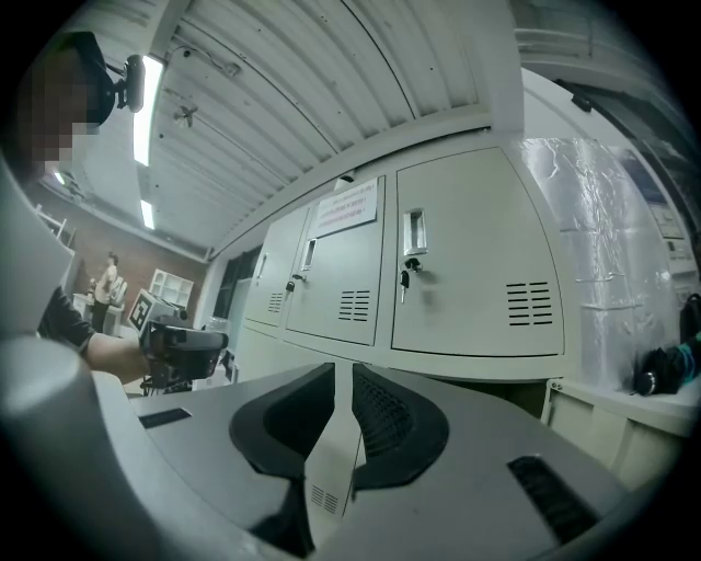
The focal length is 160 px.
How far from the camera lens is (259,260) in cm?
67.7

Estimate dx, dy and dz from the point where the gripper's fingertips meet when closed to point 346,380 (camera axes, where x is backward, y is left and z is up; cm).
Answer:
(-17.2, -0.6, -12.9)

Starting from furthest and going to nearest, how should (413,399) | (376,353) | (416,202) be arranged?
(416,202), (376,353), (413,399)

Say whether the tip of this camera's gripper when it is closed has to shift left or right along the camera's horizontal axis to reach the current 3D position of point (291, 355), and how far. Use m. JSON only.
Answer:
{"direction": "left", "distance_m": 0.129}

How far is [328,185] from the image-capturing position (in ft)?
4.689

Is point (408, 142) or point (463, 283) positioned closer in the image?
point (463, 283)

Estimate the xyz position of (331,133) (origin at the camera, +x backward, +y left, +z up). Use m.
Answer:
(-1.124, 0.136, 1.261)

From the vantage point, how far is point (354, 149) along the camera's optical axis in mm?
1200

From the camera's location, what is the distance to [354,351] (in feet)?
0.961

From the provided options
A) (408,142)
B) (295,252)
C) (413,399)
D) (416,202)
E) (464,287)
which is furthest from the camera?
(408,142)

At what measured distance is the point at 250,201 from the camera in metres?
2.004

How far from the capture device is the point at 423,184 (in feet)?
1.046

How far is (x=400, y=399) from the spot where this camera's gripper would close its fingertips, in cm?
5.2

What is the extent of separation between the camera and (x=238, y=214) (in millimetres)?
2294

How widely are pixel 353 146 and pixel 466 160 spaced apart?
52.95 inches

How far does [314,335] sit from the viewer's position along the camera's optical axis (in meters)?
0.360

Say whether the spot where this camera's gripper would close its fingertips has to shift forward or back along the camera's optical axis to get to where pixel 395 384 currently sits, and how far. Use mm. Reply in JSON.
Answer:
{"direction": "back", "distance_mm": 29}

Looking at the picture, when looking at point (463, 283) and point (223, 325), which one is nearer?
point (463, 283)

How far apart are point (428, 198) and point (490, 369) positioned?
0.321m

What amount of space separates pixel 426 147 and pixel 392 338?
1350mm

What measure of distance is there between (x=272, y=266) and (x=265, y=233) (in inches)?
84.34

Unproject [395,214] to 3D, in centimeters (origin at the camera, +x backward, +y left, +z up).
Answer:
(-33.7, -10.5, 14.7)

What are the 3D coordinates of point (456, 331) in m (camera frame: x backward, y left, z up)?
(-0.210, -0.158, -0.072)

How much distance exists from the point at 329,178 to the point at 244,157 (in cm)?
97.5

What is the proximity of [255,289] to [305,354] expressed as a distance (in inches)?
15.42

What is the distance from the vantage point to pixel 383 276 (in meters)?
0.308

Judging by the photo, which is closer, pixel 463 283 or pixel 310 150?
pixel 463 283
